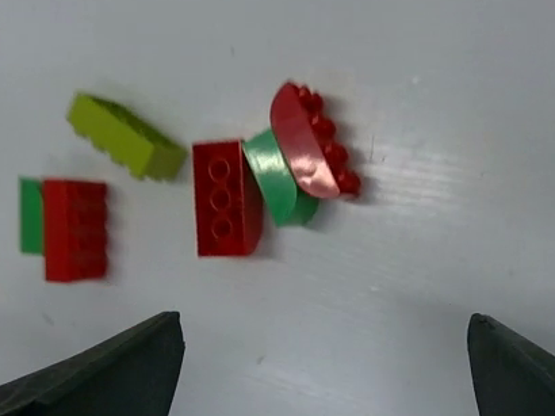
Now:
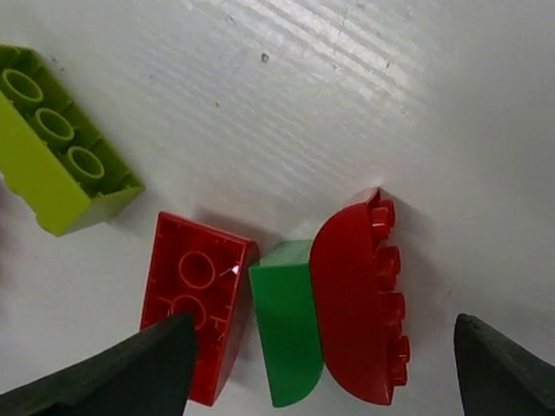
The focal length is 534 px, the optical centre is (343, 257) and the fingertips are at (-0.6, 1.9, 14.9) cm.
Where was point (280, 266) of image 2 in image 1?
[257, 134]
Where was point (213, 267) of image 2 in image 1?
[227, 163]
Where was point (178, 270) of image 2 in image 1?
[209, 174]
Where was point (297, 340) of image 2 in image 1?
[277, 174]
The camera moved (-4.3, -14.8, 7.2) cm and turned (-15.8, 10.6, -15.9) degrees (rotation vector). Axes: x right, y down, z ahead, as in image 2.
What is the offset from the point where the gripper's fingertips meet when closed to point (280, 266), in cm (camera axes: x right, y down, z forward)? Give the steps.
In image 1: (257, 134)
Lens distortion: small
Corrected for the turn = (257, 134) rotated by (15.8, -10.6, 15.9) degrees = (202, -83)
Parallax in y = -83 - 266 = -349 px
Pixels from centre = -83 - 257 = -340 px
Depth = (focal length * move down - pixels from centre * move ahead) / parallax = (534 * (-14.8) - (-340) * 7.2) / (-349) = (-7903.2 - (-2448)) / (-349) = -5455.2 / (-349) = 15.6 cm
Right of the camera = (x - centre x) * depth / focal length = (280 - 343) * 15.6 / 534 = -1.8 cm
Down from the camera = (y - centre y) * depth / focal length = (266 - 257) * 15.6 / 534 = 0.3 cm
From the fingertips = (right, down, depth) - fingertips = (-1.8, 0.3, 15.6) - (-0.6, 1.9, 14.9) = (-1.2, -1.6, 0.7) cm
Between the fingers? no
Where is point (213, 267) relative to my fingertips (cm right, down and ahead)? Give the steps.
In image 1: (227, 163)
Lens distortion: small
Corrected for the turn = (227, 163) rotated by (15.8, -10.6, 15.9) degrees = (159, -60)
Parallax in y = -60 - 267 = -327 px
Pixels from centre = -60 - 257 = -317 px
Depth = (focal length * move down - pixels from centre * move ahead) / parallax = (534 * (-14.8) - (-317) * 7.2) / (-327) = (-7903.2 - (-2282.4)) / (-327) = -5620.8 / (-327) = 17.2 cm
Right of the camera = (x - centre x) * depth / focal length = (213 - 343) * 17.2 / 534 = -4.2 cm
Down from the camera = (y - centre y) * depth / focal length = (267 - 257) * 17.2 / 534 = 0.3 cm
From the fingertips = (right, down, depth) - fingertips = (-4.2, 0.3, 17.2) - (-0.6, 1.9, 14.9) = (-3.6, -1.6, 2.3) cm
Between the fingers? no
